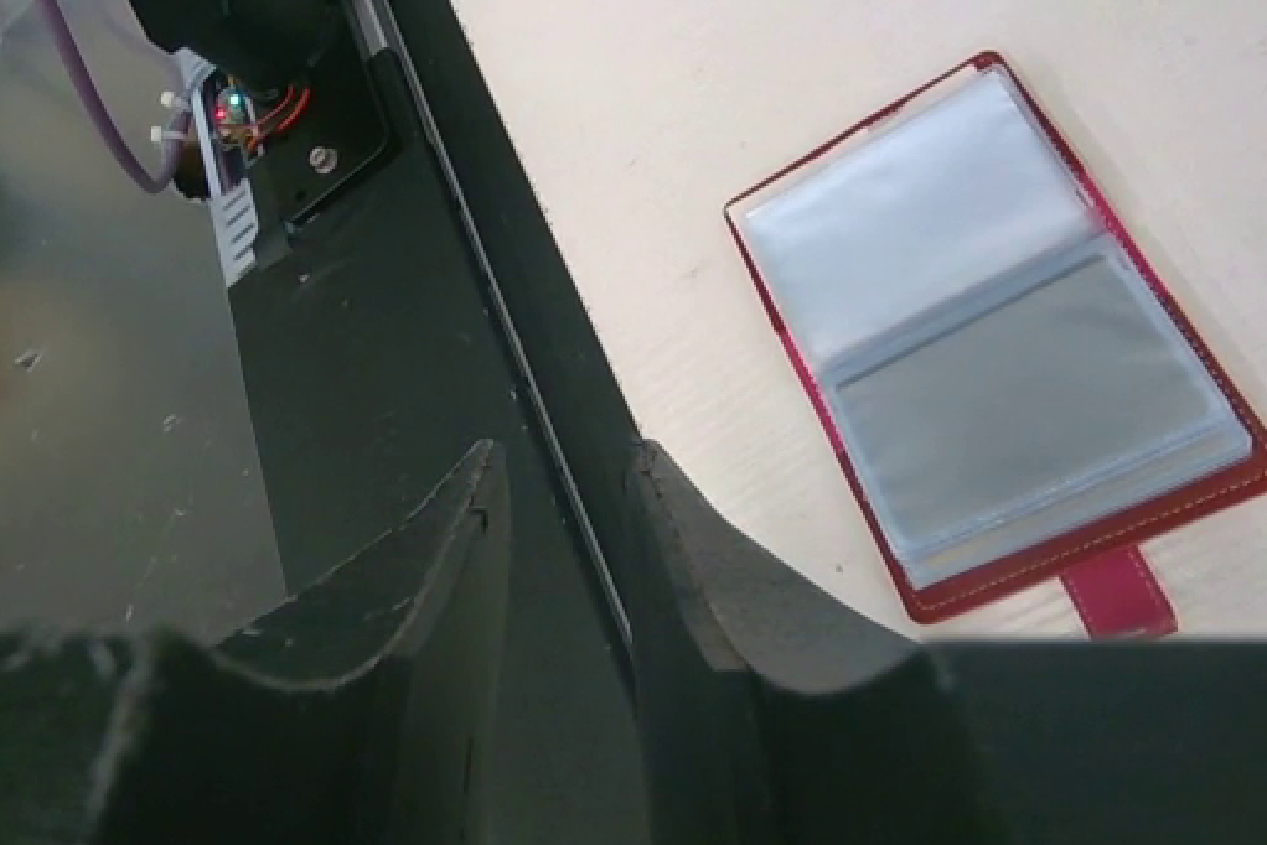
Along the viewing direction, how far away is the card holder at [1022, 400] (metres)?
0.273 metres
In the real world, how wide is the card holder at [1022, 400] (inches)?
3.9 inches
